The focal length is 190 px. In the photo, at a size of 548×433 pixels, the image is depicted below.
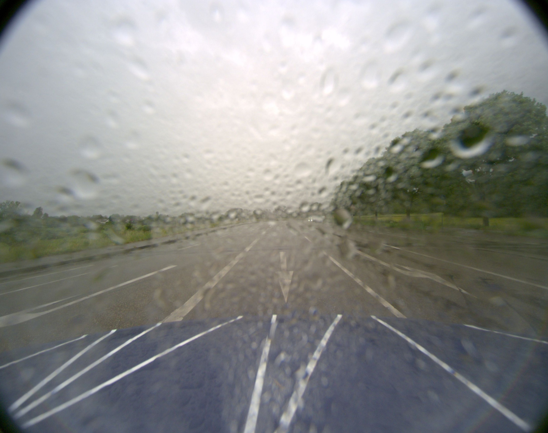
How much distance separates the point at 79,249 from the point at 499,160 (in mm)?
28910

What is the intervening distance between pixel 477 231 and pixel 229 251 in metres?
20.0

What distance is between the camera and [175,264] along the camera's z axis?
24.4 ft

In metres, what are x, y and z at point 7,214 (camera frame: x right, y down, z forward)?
(-38.61, -0.65, 27.72)

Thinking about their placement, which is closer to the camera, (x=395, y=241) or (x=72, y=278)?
(x=72, y=278)

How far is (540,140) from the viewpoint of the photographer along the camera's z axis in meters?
12.7

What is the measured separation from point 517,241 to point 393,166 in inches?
616

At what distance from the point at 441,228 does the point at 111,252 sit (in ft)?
89.6

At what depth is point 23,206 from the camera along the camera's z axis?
28900 millimetres

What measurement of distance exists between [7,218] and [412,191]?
57.9 meters

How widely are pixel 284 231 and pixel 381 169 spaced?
54.1 feet

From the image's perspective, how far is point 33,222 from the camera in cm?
3053

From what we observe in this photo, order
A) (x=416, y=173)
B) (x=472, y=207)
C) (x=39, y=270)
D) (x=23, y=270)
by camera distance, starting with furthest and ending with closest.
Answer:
1. (x=472, y=207)
2. (x=416, y=173)
3. (x=23, y=270)
4. (x=39, y=270)

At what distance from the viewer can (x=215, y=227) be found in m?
30.1

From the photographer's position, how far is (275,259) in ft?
24.6

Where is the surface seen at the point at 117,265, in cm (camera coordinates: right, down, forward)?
(-657, 193, 800)

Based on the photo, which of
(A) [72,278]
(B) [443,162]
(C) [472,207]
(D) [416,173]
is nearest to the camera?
(A) [72,278]

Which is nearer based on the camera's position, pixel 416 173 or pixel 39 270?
pixel 39 270

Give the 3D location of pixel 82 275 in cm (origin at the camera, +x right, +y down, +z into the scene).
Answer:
(-661, 196, 660)

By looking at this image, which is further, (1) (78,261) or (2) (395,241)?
(2) (395,241)

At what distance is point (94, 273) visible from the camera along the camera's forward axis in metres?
6.83

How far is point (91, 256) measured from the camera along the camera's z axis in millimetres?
11238

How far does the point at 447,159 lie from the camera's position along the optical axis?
15944 mm
